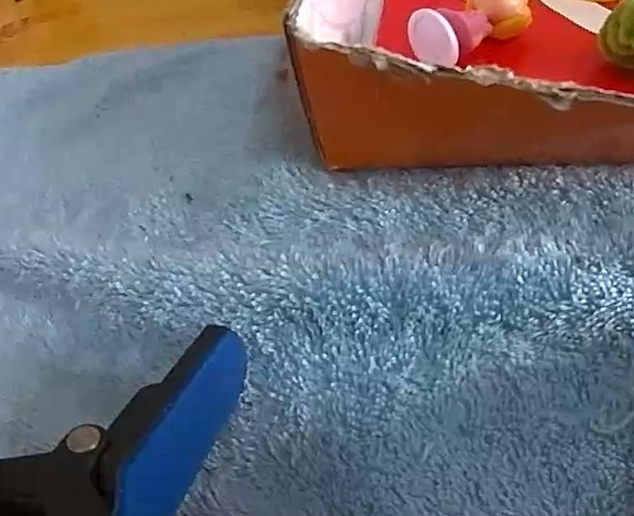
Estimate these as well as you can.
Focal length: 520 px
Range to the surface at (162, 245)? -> Approx. 14.4 cm.
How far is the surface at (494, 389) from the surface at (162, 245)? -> Approx. 9.6 cm.
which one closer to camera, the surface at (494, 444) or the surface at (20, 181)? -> The surface at (494, 444).
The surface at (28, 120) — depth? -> Approx. 19.9 cm.
